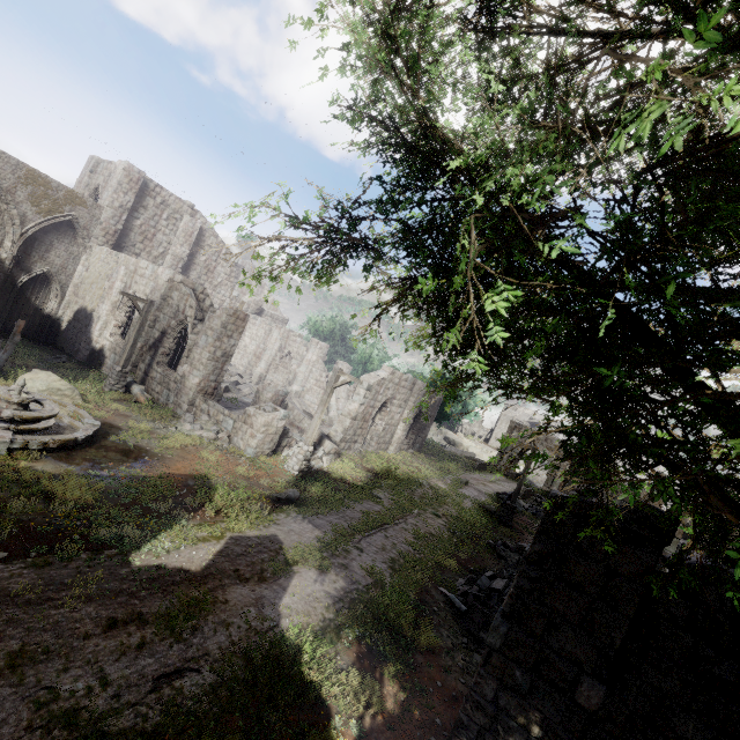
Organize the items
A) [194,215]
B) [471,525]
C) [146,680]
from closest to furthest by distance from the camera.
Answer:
1. [146,680]
2. [471,525]
3. [194,215]

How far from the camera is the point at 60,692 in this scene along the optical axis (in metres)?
4.66

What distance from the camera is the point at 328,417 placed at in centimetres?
3014

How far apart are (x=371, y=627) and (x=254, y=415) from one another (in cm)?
954

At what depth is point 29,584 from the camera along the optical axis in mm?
5875

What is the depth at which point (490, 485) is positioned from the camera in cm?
3089

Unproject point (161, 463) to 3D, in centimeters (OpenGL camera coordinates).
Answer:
(-658, -293, -1166)

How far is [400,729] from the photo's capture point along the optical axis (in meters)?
6.07

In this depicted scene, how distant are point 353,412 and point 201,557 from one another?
13.8m

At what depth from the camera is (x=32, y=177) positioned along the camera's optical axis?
70.0 ft

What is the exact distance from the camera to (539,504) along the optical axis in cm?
3081

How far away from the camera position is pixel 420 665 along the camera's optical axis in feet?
25.2

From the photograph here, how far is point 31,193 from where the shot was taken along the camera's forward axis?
70.7 ft

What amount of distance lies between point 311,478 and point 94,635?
33.8 ft

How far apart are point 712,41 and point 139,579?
9298 millimetres

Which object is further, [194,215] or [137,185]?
[194,215]

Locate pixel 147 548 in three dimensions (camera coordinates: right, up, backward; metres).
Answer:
(-4.66, -3.74, -7.75)

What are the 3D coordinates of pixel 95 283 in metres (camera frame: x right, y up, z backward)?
(-17.86, 5.60, -24.06)

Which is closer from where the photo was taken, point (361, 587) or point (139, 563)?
point (139, 563)

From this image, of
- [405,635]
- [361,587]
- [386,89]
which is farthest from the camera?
[361,587]

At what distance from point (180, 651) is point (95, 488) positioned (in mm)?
5089

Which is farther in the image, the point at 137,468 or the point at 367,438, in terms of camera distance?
the point at 367,438

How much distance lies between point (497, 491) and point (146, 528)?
2545cm
